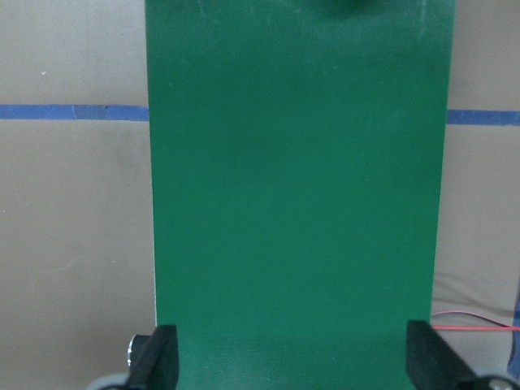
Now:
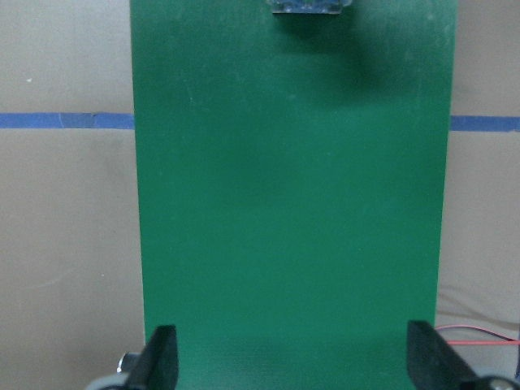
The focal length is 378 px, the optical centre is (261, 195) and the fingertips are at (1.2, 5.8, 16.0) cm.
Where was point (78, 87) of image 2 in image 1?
[91, 80]
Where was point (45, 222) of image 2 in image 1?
[57, 209]
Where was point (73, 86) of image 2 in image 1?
[86, 79]
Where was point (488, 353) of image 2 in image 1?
[484, 340]
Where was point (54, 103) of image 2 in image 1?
[68, 95]
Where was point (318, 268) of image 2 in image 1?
[320, 260]
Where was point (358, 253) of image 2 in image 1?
[358, 243]
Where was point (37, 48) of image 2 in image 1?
[51, 42]
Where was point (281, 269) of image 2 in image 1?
[284, 261]
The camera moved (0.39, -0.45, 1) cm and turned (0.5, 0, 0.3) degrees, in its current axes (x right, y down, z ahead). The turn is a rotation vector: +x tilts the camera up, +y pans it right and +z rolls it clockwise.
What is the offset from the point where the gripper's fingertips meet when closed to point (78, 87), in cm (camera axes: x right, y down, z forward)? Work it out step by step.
Same point in image 1: (91, 80)
Lens distortion: small
Corrected for the turn = (91, 80) rotated by (-0.5, 0, -0.3) degrees = (91, 84)
Shift in x = 91 - 78 = 13 px
Pixels from centre = 91 - 261 = -170 px
Depth = (focal length * move right - pixels from centre * move ahead) / shift = (378 * 0.39 - (-170) * 1) / 13 = (147.42 - (-170)) / 13 = 317.42 / 13 = 24.4 cm
Right of the camera = (x - centre x) * depth / focal length = (78 - 261) * 24.4 / 378 = -11.8 cm
Down from the camera = (y - centre y) * depth / focal length = (87 - 195) * 24.4 / 378 = -7.0 cm
Offset = (right, down, depth) - fingertips = (-11.8, -7.0, 24.4) - (1.2, 5.8, 16.0) = (-13.0, -12.8, 8.4) cm
Between the fingers? no
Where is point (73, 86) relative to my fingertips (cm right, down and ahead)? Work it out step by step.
Same point in image 1: (86, 79)
Lens distortion: small
Corrected for the turn = (86, 79) rotated by (-0.5, 0, -0.3) degrees = (86, 84)
Shift in x = 86 - 73 = 13 px
Pixels from centre = 86 - 261 = -175 px
Depth = (focal length * move right - pixels from centre * move ahead) / shift = (378 * 0.39 - (-175) * 1) / 13 = (147.42 - (-175)) / 13 = 322.42 / 13 = 24.8 cm
Right of the camera = (x - centre x) * depth / focal length = (73 - 261) * 24.8 / 378 = -12.3 cm
Down from the camera = (y - centre y) * depth / focal length = (86 - 195) * 24.8 / 378 = -7.2 cm
Offset = (right, down, depth) - fingertips = (-12.3, -7.2, 24.8) - (1.2, 5.8, 16.0) = (-13.5, -13.0, 8.8) cm
Between the fingers? no
